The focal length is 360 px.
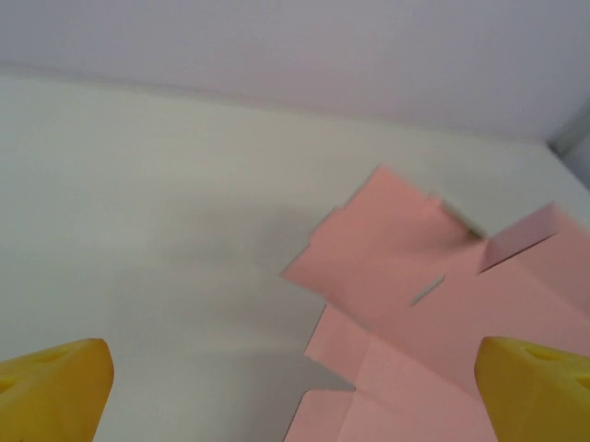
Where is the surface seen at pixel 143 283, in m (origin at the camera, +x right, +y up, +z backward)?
(-0.136, -0.057, -0.329)

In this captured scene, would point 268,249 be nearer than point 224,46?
Yes

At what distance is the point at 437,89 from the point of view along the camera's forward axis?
2.086ft

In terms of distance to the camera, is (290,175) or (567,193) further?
(567,193)

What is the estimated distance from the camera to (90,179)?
387mm

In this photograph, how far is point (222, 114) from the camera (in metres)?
0.526

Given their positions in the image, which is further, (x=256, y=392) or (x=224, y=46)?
(x=224, y=46)

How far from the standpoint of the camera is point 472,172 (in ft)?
2.025

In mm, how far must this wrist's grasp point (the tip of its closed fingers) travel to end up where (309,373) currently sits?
248

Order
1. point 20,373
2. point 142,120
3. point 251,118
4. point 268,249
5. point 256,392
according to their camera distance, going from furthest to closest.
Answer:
point 251,118 > point 142,120 > point 268,249 > point 256,392 > point 20,373

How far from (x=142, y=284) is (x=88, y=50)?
343 millimetres

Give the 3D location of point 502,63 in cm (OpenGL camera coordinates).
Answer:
(36.3, 27.2, -61.6)

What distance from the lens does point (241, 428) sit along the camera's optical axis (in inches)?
10.93

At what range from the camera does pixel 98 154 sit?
0.412m

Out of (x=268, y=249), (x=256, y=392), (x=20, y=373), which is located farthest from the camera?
(x=268, y=249)

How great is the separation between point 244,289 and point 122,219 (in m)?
0.144

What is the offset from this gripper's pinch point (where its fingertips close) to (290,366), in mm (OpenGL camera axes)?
(-3, -94, -226)

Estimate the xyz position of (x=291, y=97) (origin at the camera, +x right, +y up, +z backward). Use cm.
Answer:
(0.0, 20.2, -58.9)

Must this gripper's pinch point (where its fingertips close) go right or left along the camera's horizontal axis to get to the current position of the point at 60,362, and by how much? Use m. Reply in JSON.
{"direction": "left", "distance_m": 0.051}

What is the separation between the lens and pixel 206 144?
0.474m

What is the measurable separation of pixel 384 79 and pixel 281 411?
1.705 ft

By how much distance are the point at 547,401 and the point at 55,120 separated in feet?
1.679

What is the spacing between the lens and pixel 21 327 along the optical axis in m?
0.279

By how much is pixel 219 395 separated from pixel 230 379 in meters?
0.015

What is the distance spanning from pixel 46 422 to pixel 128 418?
0.749 ft

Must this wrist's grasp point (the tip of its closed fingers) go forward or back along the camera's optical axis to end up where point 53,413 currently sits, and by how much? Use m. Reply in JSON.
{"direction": "back", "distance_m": 0.020}

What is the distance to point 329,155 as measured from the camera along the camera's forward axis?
0.534 meters
